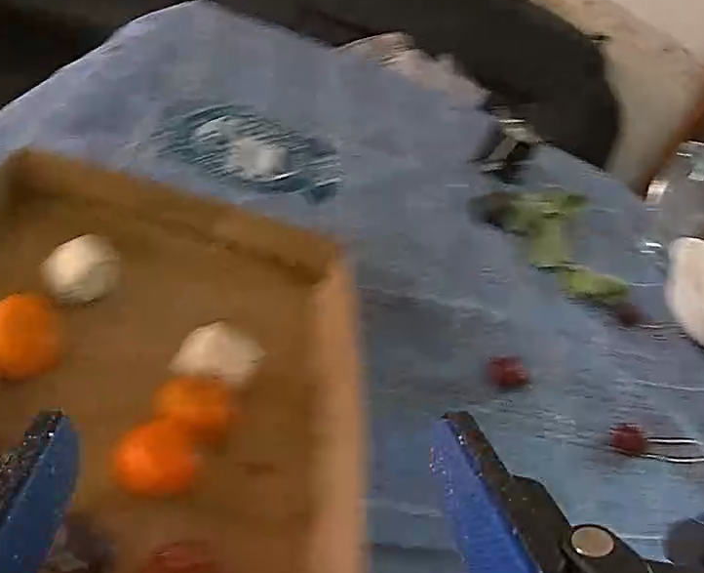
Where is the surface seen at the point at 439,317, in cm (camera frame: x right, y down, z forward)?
(5.8, 2.1, 39.5)

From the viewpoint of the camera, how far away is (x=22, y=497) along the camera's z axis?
0.080 metres

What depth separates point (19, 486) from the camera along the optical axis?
81mm

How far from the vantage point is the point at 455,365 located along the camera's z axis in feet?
1.243

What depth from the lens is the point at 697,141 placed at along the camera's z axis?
1.389 metres

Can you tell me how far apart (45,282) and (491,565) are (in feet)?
0.873

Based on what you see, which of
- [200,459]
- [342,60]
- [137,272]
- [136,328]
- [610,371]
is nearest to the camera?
[200,459]

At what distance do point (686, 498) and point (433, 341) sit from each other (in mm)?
234

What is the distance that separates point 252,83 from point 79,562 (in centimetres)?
49.6

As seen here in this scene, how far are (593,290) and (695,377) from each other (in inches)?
5.32

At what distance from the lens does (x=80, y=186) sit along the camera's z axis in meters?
0.316

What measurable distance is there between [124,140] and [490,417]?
0.316 m

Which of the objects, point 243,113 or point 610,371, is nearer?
point 610,371

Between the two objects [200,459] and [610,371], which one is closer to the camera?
[200,459]

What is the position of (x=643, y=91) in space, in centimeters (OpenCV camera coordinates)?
(91.0, -57.2, 161.4)

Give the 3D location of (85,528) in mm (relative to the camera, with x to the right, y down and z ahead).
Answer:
(-91, 87, 185)

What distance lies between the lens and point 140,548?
20.6 cm

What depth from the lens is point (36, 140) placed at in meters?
0.354

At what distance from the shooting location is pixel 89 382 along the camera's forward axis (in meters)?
0.250

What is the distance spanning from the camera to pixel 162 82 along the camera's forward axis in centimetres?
49.4

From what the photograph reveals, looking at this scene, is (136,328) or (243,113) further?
(243,113)

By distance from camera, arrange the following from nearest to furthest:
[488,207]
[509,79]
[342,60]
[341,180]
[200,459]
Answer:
[200,459] → [341,180] → [488,207] → [342,60] → [509,79]

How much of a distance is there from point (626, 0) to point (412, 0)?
689mm
